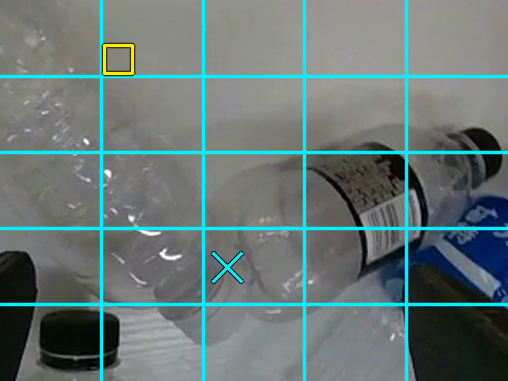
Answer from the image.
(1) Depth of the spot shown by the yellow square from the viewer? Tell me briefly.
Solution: Estimated at 11.0 inches.
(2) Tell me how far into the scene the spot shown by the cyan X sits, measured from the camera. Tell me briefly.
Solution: It's roughly 11.0 inches from the lens.
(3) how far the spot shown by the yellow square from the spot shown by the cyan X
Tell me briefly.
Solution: Looks like 3.8 inches.
